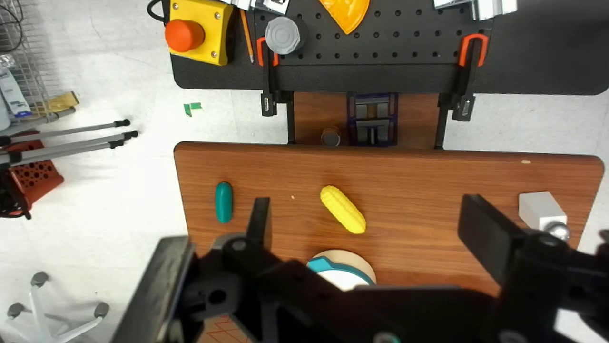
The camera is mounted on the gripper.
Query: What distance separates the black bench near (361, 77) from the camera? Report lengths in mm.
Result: About 500 mm.
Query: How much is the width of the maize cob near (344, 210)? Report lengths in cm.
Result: Approximately 3.4 cm.
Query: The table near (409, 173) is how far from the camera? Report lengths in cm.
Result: Somewhere near 49.8 cm.
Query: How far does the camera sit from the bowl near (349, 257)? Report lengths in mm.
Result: I'd say 553 mm.
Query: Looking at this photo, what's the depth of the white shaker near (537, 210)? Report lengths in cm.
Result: It's about 44.3 cm away.
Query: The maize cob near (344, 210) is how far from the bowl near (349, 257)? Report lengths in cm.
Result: 9.8 cm
